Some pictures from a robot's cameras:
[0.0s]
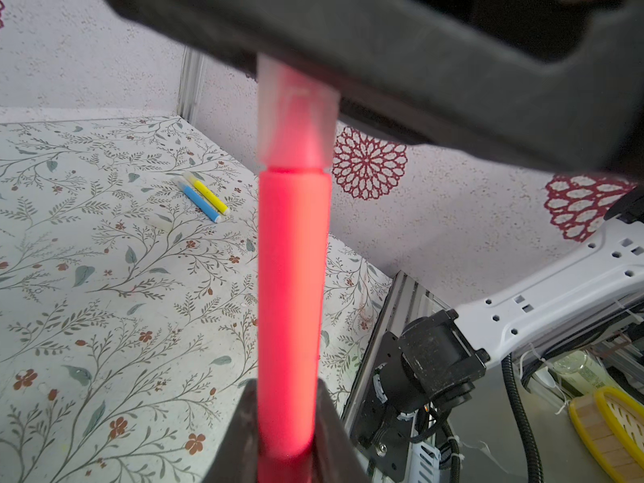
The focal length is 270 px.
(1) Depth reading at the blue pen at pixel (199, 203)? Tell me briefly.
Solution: It's roughly 492 mm from the lens.
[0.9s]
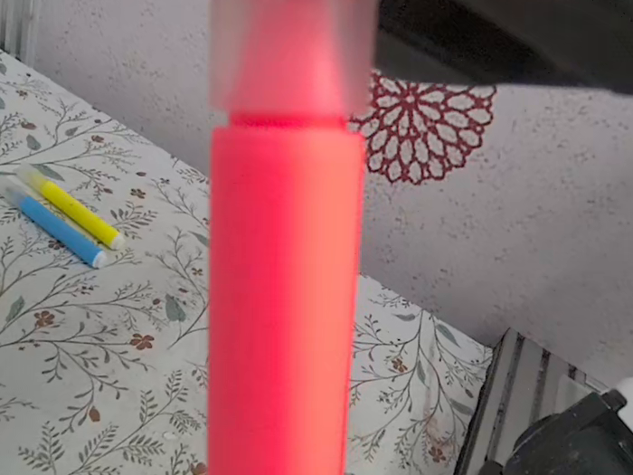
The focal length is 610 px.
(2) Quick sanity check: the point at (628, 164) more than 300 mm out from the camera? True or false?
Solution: True
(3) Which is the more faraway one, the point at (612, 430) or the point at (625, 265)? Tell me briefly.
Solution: The more distant is the point at (625, 265).
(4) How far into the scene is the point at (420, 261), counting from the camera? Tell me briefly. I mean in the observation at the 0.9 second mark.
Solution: Its depth is about 699 mm.
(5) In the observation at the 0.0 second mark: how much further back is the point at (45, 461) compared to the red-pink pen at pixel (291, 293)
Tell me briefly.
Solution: Roughly 137 mm.
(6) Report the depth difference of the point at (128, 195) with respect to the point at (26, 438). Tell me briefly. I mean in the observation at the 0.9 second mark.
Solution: It's 254 mm deeper.
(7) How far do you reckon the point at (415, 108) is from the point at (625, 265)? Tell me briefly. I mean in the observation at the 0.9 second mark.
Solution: Close to 252 mm.
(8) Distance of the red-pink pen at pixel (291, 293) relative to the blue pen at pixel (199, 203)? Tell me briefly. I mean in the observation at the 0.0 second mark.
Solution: It's about 496 mm.
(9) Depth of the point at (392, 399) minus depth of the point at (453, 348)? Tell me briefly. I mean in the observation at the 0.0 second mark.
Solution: The point at (392, 399) sits 60 mm further back.
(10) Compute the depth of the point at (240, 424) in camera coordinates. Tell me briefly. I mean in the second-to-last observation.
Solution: About 69 mm from the camera.
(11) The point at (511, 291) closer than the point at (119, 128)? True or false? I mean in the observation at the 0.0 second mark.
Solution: True
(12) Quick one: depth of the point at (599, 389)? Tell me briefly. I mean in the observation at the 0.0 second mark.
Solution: About 621 mm from the camera.
